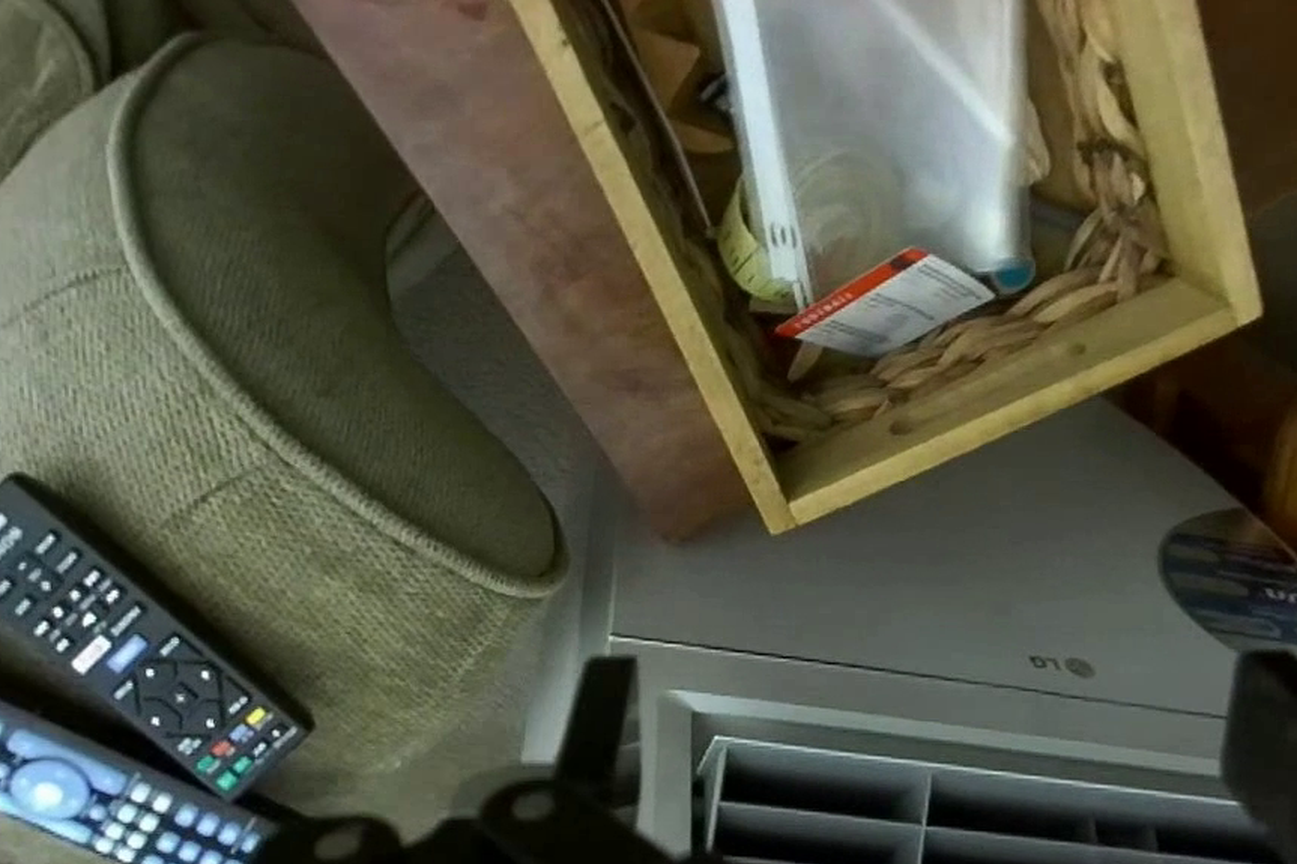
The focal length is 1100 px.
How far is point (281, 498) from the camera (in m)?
0.39
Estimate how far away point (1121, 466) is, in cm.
80.8
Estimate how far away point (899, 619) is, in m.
0.52
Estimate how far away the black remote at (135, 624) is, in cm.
37.6
